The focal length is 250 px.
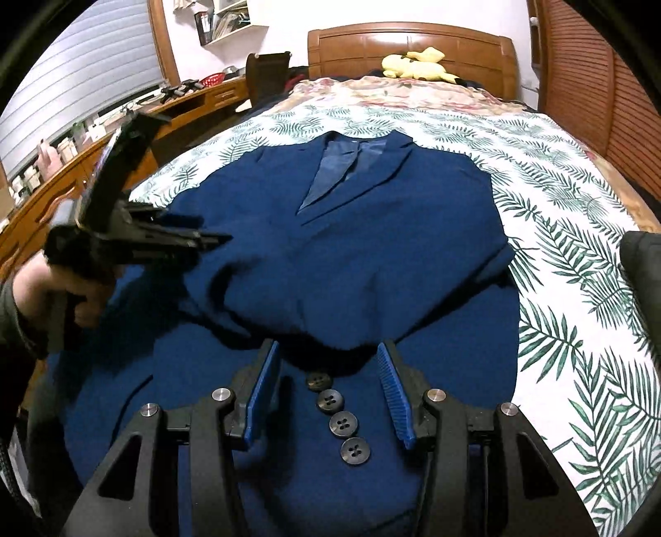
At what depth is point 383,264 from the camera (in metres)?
0.178

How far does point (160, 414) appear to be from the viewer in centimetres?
6.6

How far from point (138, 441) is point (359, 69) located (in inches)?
70.76

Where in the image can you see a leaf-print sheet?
[578,264]

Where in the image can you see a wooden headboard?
(413, 45)

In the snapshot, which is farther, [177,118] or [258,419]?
[177,118]

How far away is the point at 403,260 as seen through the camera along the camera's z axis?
0.586 ft

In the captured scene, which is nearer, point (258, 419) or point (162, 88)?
point (258, 419)

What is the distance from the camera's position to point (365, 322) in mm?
148

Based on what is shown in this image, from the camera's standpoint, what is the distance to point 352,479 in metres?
0.094

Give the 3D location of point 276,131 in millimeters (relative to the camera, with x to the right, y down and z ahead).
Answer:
(-108, -325, 491)

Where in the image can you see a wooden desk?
[82,165]

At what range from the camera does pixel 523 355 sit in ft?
0.448

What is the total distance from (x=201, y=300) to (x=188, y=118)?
1.575 metres

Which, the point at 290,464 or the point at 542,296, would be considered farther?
the point at 542,296

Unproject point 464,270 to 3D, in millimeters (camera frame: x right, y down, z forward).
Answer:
(94, -8, 162)

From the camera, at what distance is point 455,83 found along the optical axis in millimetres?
946

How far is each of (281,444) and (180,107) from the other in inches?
68.02

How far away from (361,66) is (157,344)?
1744 mm

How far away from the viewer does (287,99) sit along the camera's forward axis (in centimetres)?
102.6
